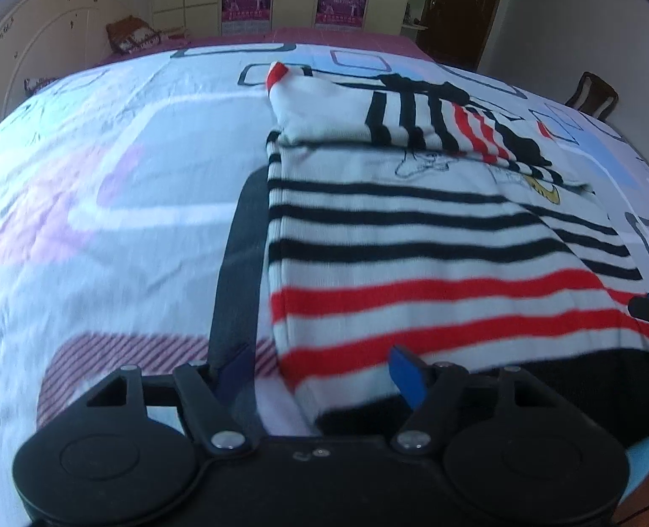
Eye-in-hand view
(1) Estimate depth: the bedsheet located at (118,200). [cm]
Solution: 20.3
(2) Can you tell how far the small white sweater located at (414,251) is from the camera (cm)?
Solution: 20.0
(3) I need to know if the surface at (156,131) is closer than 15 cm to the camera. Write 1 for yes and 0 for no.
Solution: 0
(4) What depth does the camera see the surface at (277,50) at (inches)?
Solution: 19.3
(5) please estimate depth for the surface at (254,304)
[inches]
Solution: 6.6
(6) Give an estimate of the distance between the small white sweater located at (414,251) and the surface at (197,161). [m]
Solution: 0.194
